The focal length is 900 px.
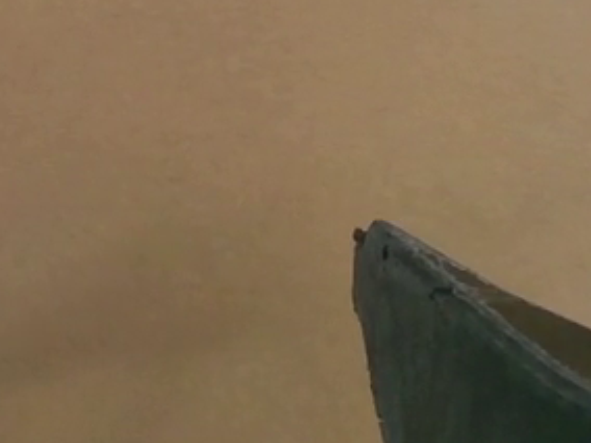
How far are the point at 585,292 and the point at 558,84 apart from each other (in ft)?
0.167

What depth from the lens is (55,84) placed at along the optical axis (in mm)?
233

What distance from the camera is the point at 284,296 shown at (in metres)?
0.237

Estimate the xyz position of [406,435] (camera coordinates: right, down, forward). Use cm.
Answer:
(1.4, 2.8, 12.7)

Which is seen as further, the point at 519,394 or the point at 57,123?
the point at 57,123

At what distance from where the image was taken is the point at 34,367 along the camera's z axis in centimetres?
24.0

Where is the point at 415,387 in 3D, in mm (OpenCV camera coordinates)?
(15, 21, 124)

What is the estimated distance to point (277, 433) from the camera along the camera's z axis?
0.791 ft

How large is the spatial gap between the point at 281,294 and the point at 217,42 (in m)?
0.067

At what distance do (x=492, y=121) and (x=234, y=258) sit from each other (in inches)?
2.87

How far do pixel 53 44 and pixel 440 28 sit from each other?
3.94 inches

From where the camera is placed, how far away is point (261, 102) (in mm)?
233

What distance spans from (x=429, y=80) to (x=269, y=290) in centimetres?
6.7

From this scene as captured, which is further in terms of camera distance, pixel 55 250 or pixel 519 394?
pixel 55 250

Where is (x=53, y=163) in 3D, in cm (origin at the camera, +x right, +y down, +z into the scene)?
(-6.5, -1.5, 23.5)

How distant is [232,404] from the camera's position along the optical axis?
24.1 cm

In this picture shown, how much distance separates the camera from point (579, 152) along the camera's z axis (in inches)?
9.24

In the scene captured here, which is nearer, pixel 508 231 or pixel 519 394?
pixel 519 394

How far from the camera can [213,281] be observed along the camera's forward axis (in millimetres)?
237

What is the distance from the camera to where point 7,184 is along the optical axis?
23.5 centimetres

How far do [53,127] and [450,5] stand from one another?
10.7 centimetres
